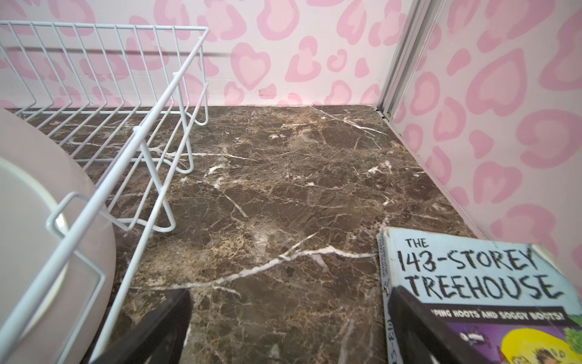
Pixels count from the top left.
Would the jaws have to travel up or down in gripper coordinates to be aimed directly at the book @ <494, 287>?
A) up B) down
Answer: B) down
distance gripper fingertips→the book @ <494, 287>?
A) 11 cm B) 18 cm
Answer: B) 18 cm
